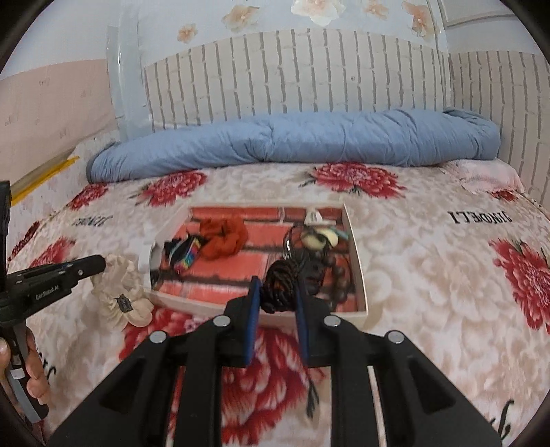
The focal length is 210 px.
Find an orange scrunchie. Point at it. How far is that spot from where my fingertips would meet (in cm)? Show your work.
Where the fingertips would meet: pixel (277, 284), depth ~ 12.9 cm
Orange scrunchie: pixel (226, 236), depth ~ 32.3 cm
Ahead = object depth - fingertip depth = 32.3 - 12.9 = 19.4 cm
Right of the fingertips ~ -7.7 cm
Down from the fingertips ~ -1.9 cm
Total distance = sqrt(ahead**2 + right**2 + down**2) = sqrt(19.4**2 + (-7.7)**2 + (-1.9)**2) = 21.0 cm
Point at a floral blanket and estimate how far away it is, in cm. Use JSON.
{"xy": [455, 264], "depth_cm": 24.7}
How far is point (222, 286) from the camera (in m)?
0.28
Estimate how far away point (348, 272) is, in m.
0.28
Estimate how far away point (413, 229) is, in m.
0.34
